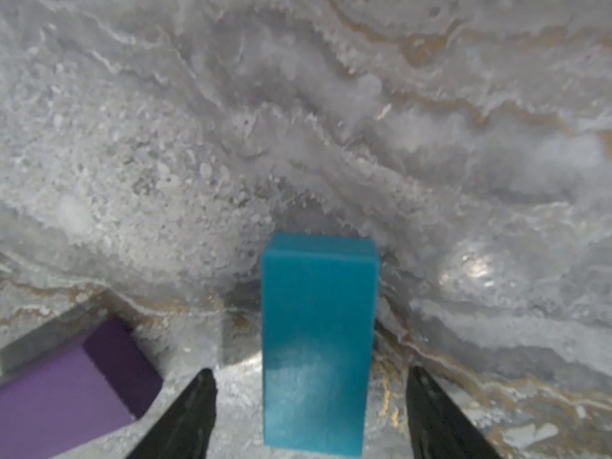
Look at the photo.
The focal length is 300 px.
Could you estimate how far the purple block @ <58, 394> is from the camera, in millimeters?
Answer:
approx. 102 mm
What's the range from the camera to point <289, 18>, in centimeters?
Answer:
approx. 8 cm
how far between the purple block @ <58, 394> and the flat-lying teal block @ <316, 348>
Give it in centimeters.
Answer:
approx. 9 cm
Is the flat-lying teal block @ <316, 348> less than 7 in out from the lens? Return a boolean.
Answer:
true
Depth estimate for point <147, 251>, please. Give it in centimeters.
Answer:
approx. 10 cm
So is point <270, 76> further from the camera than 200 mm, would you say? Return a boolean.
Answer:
false
